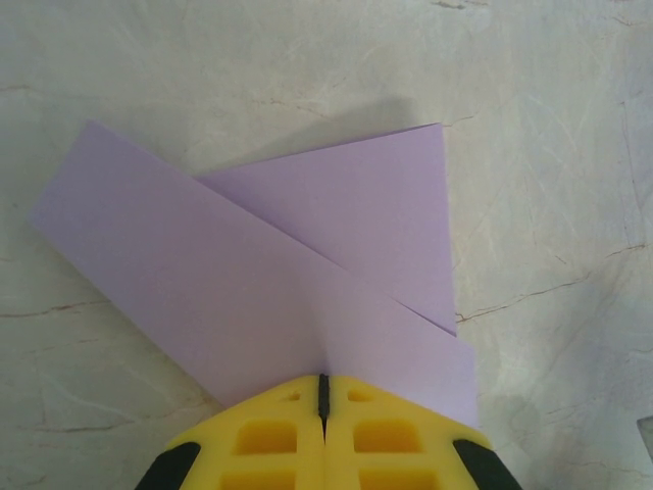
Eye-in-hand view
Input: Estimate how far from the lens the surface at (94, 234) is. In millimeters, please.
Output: 67 mm.
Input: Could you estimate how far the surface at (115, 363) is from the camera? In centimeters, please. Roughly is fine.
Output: 7 cm.
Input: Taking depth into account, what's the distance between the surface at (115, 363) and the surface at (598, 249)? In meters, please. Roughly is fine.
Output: 0.15 m.
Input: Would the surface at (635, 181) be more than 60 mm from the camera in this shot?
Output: Yes.
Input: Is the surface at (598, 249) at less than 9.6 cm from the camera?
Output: No.
